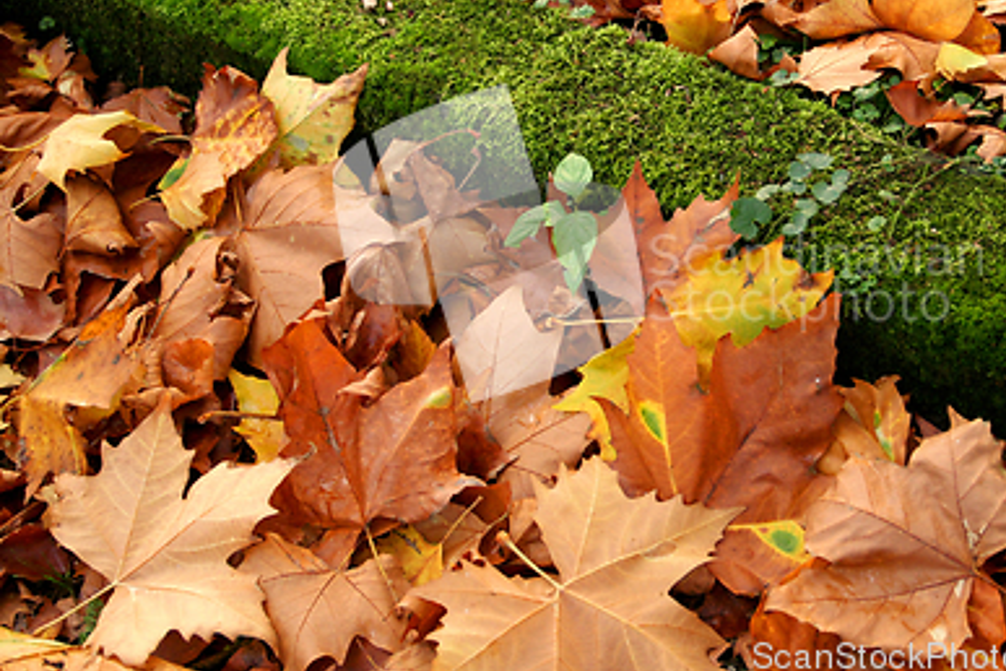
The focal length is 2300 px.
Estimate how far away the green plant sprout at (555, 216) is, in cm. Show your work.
Edge pixels: (577, 154), (513, 248)
Real size ~ 6.7 cm
Size in pixels = sqrt((577 - 513)**2 + (248 - 154)**2) = 114 px
Distance = focal length * real size / size in pixels = 2300 * 6.7 / 114 = 135.2 cm
